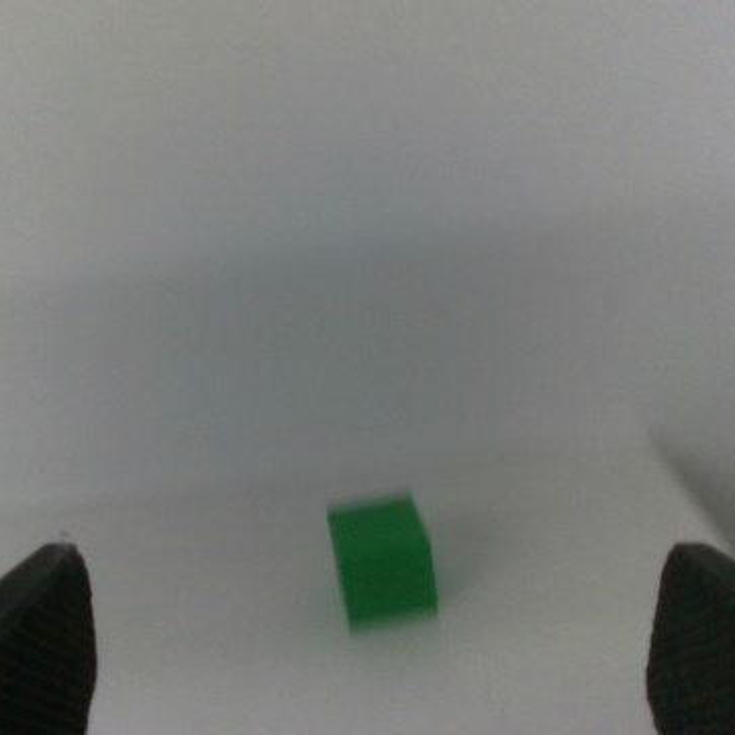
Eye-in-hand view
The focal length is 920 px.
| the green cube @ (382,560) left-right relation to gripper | right |
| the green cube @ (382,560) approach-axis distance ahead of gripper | 31.1 centimetres |
